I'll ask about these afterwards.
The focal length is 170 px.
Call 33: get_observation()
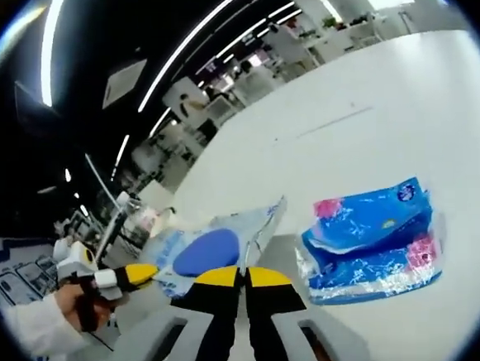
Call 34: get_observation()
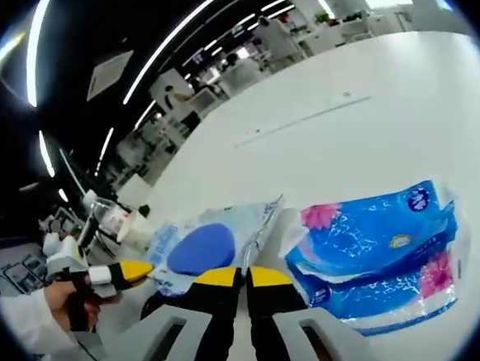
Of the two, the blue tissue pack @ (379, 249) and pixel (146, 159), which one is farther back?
pixel (146, 159)

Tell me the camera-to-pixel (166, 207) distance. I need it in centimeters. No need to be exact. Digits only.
41

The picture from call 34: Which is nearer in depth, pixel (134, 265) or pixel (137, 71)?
pixel (134, 265)

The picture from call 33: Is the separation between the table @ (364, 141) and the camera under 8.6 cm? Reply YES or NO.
NO

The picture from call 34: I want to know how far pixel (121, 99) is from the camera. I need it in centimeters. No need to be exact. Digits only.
360

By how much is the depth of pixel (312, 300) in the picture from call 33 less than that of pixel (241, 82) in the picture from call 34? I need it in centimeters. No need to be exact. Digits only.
211

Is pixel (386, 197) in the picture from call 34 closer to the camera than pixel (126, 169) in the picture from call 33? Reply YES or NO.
YES

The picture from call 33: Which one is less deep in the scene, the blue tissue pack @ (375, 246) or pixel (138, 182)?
blue tissue pack @ (375, 246)

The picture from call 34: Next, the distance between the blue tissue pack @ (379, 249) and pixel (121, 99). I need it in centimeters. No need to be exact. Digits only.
533

